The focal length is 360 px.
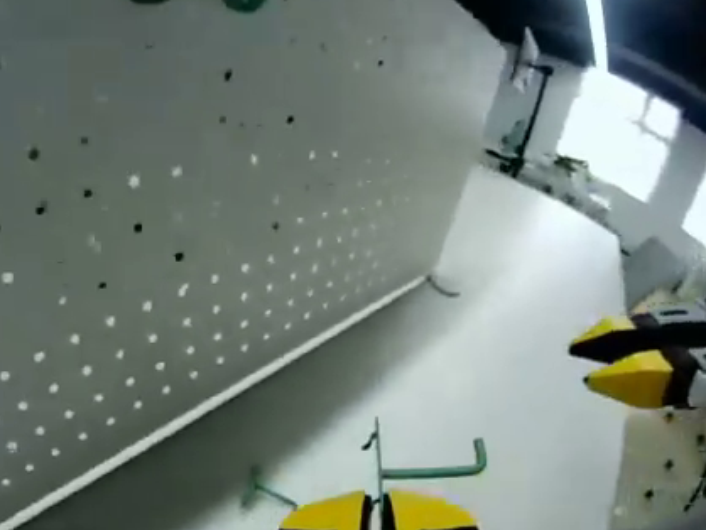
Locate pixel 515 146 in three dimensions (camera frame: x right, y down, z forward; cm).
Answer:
(96.4, -75.6, 194.3)

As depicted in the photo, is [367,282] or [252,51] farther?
[367,282]

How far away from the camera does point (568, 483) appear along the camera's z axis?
0.864 ft

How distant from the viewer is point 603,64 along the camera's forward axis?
373.0 cm

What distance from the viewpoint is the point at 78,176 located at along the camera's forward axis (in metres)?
0.13

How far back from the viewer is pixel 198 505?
20.1 centimetres

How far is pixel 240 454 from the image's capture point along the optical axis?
0.25 m

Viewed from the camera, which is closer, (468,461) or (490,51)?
(468,461)

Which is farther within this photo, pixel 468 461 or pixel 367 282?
pixel 367 282

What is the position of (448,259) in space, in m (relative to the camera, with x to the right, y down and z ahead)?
(0.176, -0.014, 0.650)

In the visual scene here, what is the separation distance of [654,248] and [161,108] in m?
1.34

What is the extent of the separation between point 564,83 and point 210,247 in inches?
231.13

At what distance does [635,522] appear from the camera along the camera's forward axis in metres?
0.84

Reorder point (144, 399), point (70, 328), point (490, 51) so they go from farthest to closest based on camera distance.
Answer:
point (490, 51), point (144, 399), point (70, 328)

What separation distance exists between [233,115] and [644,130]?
234.92 inches

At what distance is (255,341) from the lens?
29.7cm

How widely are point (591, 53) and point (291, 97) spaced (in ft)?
19.22

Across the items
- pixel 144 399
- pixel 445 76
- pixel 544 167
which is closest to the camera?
pixel 144 399

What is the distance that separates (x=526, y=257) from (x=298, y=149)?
69.0 centimetres

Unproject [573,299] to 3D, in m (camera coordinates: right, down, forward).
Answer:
(0.452, 0.056, 0.638)

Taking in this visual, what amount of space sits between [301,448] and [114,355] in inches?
6.60

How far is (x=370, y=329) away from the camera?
422 mm

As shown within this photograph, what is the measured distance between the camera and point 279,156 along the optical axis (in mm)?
226
